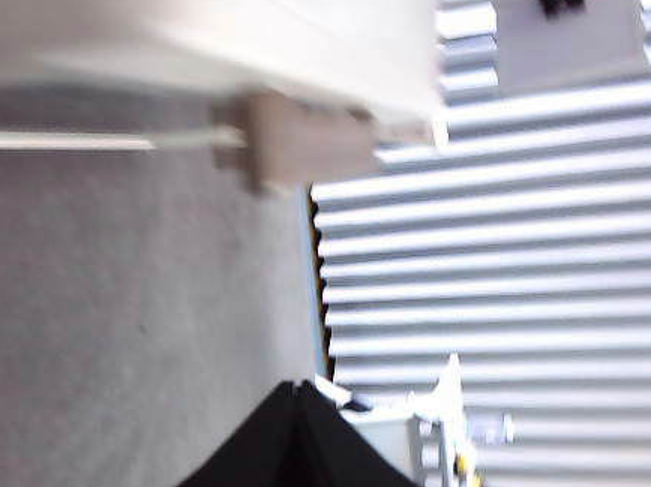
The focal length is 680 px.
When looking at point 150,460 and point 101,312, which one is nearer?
point 101,312

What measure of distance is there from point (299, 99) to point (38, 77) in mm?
89

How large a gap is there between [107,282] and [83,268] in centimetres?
2.5

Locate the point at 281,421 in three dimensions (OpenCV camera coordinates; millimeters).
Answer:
(-7, 29, 110)

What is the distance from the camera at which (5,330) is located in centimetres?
33.7

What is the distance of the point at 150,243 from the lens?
480 mm

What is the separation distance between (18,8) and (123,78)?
4.0cm

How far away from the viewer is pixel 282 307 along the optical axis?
747 millimetres

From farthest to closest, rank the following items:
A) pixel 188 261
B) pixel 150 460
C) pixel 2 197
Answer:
pixel 188 261
pixel 150 460
pixel 2 197

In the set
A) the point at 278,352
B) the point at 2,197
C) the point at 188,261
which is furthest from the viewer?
the point at 278,352

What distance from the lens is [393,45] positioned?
0.871 ft

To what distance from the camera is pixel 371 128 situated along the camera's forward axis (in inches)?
11.45

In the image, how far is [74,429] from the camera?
1.267 feet

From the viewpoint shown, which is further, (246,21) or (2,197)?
(2,197)

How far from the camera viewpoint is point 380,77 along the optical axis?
0.241 m

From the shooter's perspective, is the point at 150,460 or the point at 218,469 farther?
the point at 150,460

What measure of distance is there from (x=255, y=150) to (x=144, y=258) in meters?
0.318

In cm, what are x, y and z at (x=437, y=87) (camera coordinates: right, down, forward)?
(5.7, -8.0, 35.6)

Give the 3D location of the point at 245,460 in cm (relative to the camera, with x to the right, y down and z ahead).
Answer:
(-1.1, 3.1, 9.5)

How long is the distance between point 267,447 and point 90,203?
34.7cm

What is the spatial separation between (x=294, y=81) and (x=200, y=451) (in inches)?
16.85

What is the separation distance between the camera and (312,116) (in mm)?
213

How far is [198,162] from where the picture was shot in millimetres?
565
